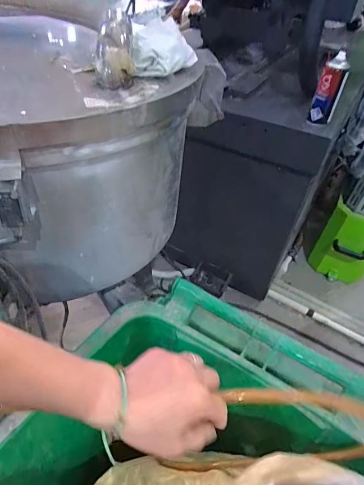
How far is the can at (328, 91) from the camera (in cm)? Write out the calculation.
Edge pixels: (343, 49), (315, 124)
Actual size ≈ 21.9 cm
Apparent size = sqrt((343 - 315)^2 + (124 - 49)^2) = 80 px
Focal length ≈ 350 px
Distance from the camera = focal length * actual size / apparent size = 350 * 21.9 / 80 = 95.8 cm
